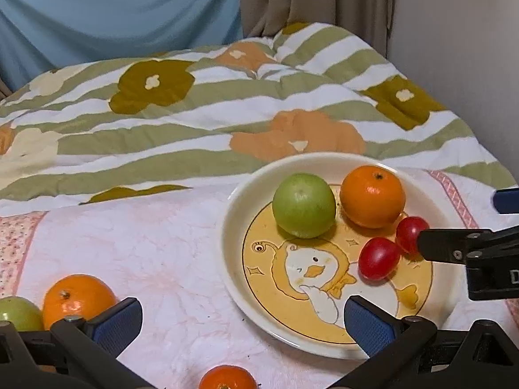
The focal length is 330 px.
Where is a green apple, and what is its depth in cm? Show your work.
Location: (303, 206)
Edge pixels: (304, 173), (304, 239)
Apparent size = 239 - 173 = 66 px
Real size: about 5.3 cm
Distance from the camera = focal length * real size / apparent size = 330 * 5.3 / 66 = 26.5 cm
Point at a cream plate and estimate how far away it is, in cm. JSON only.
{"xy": [232, 246], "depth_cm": 25.8}
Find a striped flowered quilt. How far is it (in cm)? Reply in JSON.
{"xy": [159, 126], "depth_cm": 73.4}
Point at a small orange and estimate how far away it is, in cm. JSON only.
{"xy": [226, 379], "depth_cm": 18.0}
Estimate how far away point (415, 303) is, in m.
0.225
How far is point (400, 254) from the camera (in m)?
0.255
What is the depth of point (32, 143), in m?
0.752
